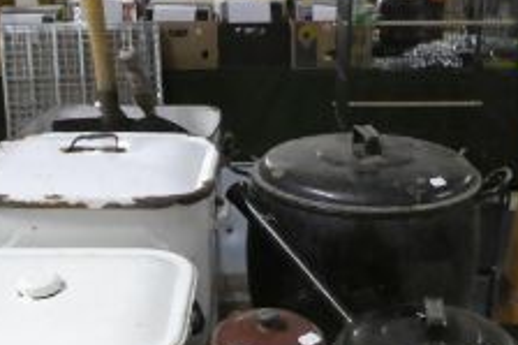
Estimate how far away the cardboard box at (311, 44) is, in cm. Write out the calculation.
Edges: (314, 21), (314, 68)
Actual size ≈ 26.2 cm
Size in the image = 68 − 21 = 47 px
Focal length ≈ 770 px
Depth = focal length × actual size / size in the image = 770 × 26.2 / 47 = 429.2 cm
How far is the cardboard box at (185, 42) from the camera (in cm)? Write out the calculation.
Edges: (161, 45), (218, 45)
Actual size ≈ 30.5 cm
Size in the image = 218 − 161 = 57 px
Depth = focal length × actual size / size in the image = 770 × 30.5 / 57 = 412.0 cm
